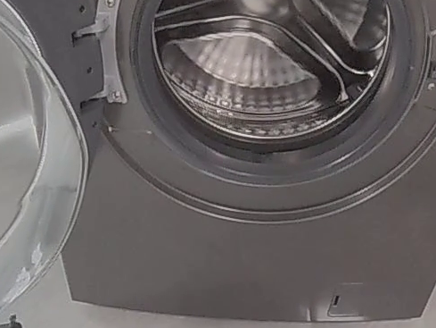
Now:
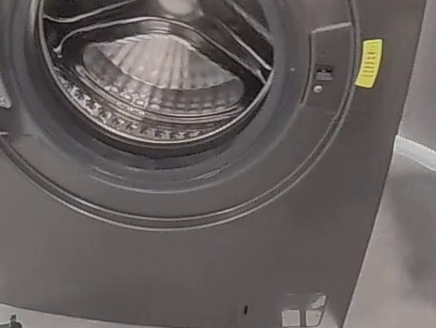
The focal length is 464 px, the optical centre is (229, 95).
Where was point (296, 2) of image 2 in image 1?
[417, 4]
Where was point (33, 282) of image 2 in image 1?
[123, 279]
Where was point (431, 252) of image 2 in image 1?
out of view
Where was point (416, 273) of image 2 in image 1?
out of view
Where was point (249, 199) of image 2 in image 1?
[355, 191]
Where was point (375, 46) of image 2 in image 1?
out of view
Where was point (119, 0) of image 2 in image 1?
out of view
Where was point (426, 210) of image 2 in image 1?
out of view
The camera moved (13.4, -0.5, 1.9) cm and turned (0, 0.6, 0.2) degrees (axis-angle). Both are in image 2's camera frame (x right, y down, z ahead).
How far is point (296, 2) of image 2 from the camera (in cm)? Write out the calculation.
In image 1: (417, 4)
Lens distortion: too large to triangulate
Depth by eye ~ 46.6 cm
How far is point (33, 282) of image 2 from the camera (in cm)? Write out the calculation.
In image 1: (123, 279)
Lens distortion: too large to triangulate
Depth by eye ~ 65.7 cm
